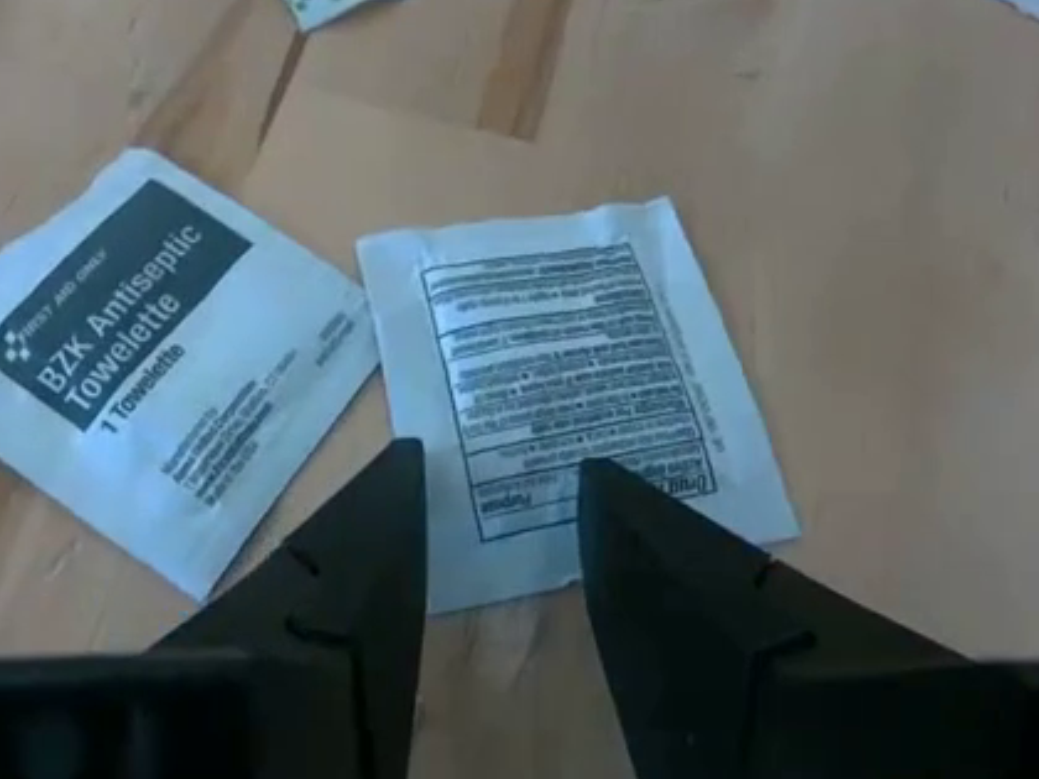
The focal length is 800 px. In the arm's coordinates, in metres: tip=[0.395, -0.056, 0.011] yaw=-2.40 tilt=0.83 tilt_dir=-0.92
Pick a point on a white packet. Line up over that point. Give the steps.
White packet: at (577, 394)
Spot straight below the gripper: (505, 492)
Gap right in the picture: about 0.011 m
Gap up in the picture: about 0.015 m
Picture right, in the arm's axes = (cos(yaw), sin(yaw)) = (cos(-2.40), sin(-2.40)) = (-0.737, -0.675)
Picture up, in the arm's axes = (-sin(yaw), cos(yaw)) = (0.675, -0.737)
Move = gap right * picture right + gap up * picture up = 0.011 * (-0.737, -0.675) + 0.015 * (0.675, -0.737) = (0.002, -0.018) m
Target = tip + move = (0.395, -0.056) + (0.002, -0.018) = (0.397, -0.074) m
Distance to move = sqrt(0.002^2 + (-0.018)^2) = 0.018 m
Already lined up (within 0.02 m)? 0.018 < 0.02, so yes
